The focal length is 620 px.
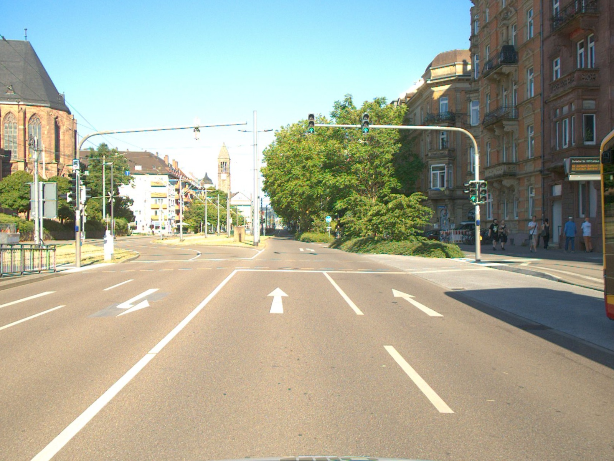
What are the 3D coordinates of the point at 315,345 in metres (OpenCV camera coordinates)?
(0.11, 1.44, 8.16)

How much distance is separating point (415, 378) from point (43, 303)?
378 inches

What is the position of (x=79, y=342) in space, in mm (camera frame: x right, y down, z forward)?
(-3128, 1467, 8471)

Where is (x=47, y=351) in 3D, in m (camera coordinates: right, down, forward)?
(-3.39, 1.50, 8.04)

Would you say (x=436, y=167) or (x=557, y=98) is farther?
(x=436, y=167)

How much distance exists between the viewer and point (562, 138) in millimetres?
32956

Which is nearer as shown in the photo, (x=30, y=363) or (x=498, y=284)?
(x=30, y=363)

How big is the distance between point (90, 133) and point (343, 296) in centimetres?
1588

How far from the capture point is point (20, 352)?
7889mm

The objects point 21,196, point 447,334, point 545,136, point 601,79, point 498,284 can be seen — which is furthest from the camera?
point 21,196

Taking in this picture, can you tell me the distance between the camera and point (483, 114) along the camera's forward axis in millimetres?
48780

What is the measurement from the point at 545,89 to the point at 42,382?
122 ft

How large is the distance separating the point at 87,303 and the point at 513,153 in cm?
3597

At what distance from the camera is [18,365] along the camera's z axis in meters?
7.16

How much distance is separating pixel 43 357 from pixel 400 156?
65239mm

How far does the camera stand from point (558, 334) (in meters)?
9.42

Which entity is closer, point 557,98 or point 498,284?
point 498,284

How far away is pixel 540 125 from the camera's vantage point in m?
38.3

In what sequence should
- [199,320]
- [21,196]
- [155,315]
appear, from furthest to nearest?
[21,196]
[155,315]
[199,320]

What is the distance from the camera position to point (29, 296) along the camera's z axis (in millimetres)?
14994

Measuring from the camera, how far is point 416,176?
6516 cm

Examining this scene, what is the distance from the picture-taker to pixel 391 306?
1255 cm

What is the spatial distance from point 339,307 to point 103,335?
4.69m
